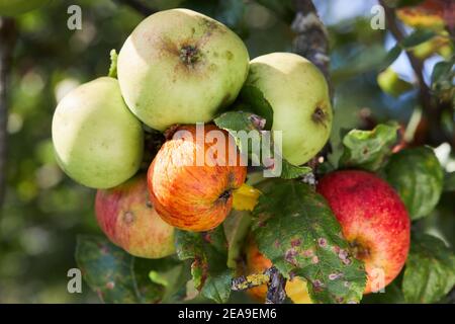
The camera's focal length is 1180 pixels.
The green apple at (180, 68) is approximately 0.071 m in width.
The physical length of the green leaf at (306, 241) comes to roughly 0.082 m.
The longest measurement of the red apple at (370, 223) is around 0.069 m.
